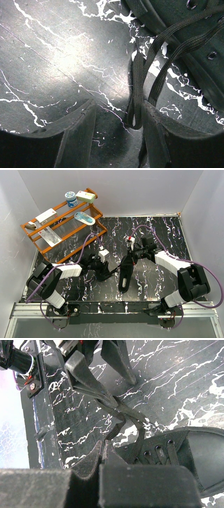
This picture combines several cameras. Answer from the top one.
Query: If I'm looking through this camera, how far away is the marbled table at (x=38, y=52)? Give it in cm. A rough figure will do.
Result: 14 centimetres
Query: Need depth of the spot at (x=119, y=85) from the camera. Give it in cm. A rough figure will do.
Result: 16 centimetres
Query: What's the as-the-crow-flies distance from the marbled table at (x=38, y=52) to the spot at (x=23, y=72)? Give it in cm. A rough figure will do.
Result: 2 centimetres
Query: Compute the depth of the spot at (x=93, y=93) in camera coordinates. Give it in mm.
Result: 155 millimetres
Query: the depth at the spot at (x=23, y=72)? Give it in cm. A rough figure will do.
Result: 14 centimetres
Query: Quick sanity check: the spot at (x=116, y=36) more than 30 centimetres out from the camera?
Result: no
